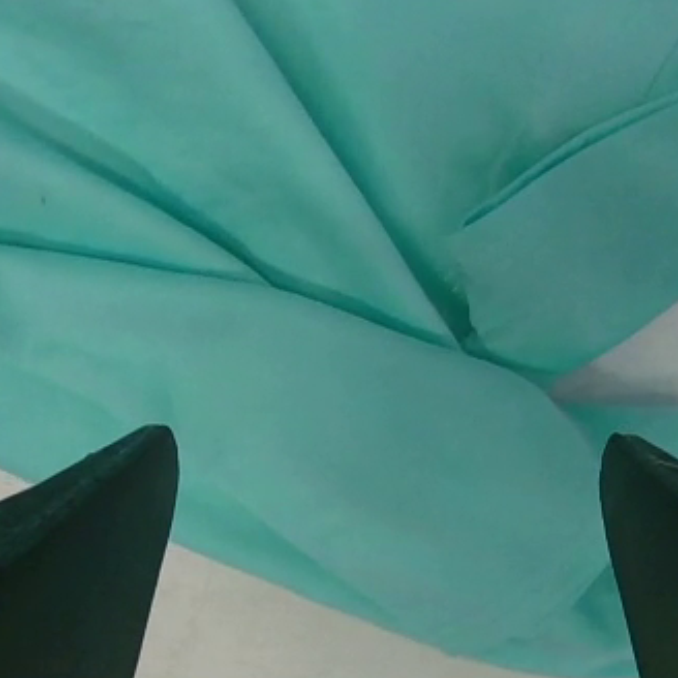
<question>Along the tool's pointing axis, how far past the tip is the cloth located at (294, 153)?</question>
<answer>Approximately 12.7cm.</answer>
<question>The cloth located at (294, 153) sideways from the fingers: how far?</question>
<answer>Maybe 3.1cm left.</answer>
